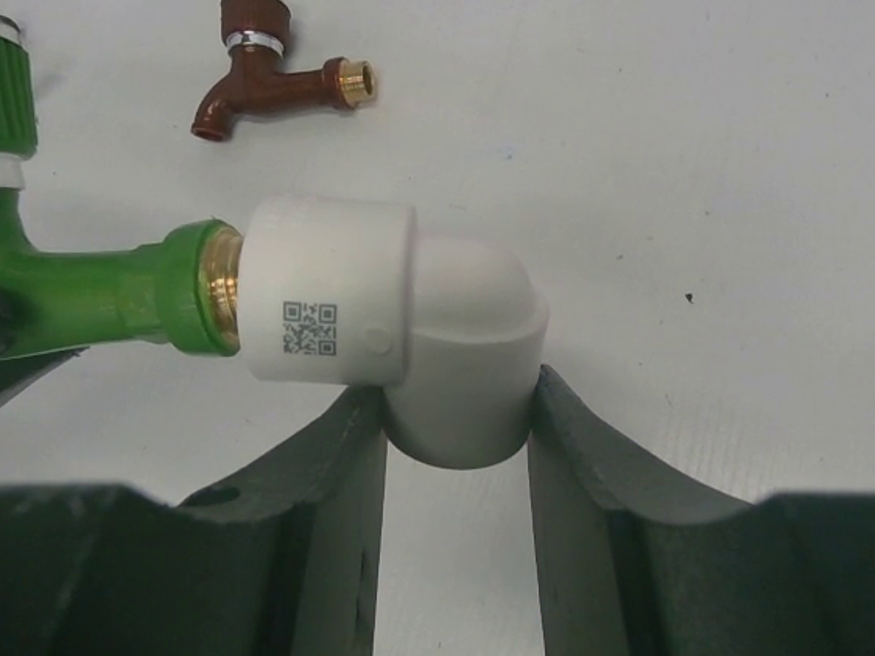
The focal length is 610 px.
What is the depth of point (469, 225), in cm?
30.7
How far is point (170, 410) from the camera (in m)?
0.316
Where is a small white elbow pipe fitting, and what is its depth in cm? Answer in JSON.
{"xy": [351, 298], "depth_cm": 10.4}
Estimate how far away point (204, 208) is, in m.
0.345
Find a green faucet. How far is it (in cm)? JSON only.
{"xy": [164, 292], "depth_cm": 11.7}
